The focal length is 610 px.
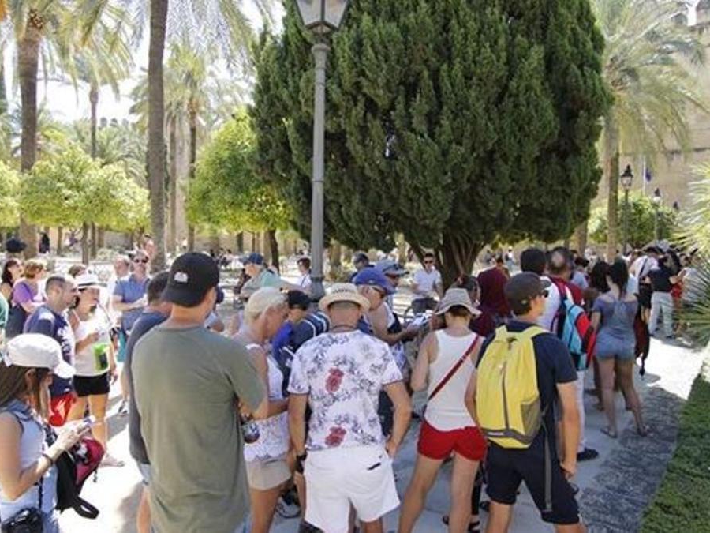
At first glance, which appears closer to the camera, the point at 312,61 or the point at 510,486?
the point at 510,486

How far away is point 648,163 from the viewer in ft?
71.1

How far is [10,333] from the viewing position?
4.89 meters

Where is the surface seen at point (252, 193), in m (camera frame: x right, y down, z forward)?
(-3.10, -2.21, 18.29)

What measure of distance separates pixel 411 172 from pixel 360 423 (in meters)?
6.07

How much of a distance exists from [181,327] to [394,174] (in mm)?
6748

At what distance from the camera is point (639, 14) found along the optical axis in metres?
18.8

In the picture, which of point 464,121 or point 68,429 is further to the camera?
point 464,121

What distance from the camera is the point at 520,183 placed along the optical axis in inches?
363

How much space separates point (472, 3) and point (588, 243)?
113 feet

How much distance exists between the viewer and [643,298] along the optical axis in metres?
12.5

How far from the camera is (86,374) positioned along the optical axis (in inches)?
195

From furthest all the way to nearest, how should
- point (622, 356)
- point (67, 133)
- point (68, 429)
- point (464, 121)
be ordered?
point (67, 133), point (464, 121), point (622, 356), point (68, 429)

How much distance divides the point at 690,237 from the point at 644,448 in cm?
238

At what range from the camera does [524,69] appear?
8668mm

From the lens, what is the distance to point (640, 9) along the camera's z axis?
18.8 metres

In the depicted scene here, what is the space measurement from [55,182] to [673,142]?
43941 millimetres

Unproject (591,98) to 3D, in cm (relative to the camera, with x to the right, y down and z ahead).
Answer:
(359, -256, 930)

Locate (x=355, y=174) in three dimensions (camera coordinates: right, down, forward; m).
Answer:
(0.00, -1.39, 9.23)

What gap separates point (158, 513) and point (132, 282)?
14.4 feet

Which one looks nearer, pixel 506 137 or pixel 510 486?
pixel 510 486

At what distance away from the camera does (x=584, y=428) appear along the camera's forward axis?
594 cm

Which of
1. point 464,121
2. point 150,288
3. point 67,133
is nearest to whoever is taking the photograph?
point 150,288
